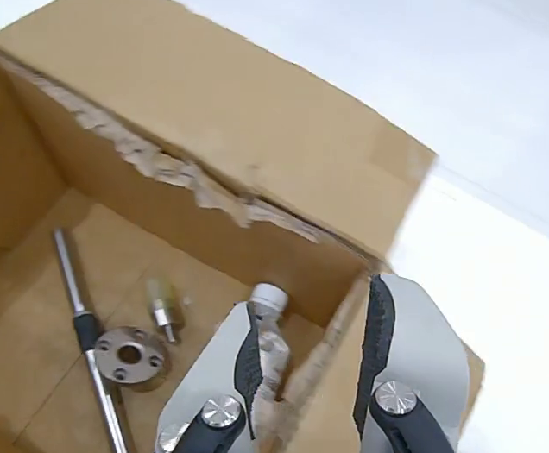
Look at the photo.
[request] From this vantage point, how far off is the long metal rod at (87, 339), in meters? Leave out the unit.
[reply] 0.363
[request] Need depth of the small metal fitting at (160, 303) from the camera. Answer in meters. Leave out the unit.
[reply] 0.375
[request] Quick one: depth of point (438, 122), in meters? Leave out the unit.
[reply] 1.389
